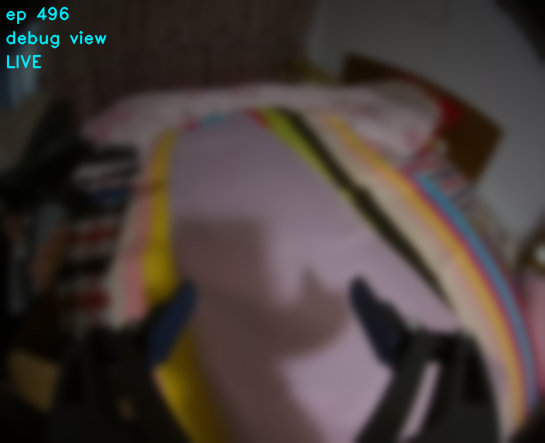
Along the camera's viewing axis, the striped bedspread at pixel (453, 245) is 262 millimetres out.
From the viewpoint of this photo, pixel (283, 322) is 155 millimetres away.
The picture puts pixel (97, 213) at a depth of 211 millimetres.
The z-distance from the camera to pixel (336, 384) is 120 millimetres.
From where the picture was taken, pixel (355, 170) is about 343 millimetres away.
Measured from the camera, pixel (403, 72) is 1021 millimetres away.
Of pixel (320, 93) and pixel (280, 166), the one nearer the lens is pixel (280, 166).
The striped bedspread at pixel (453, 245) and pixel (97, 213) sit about 548 millimetres from each other.
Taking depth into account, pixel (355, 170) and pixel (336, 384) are 326 millimetres apart.
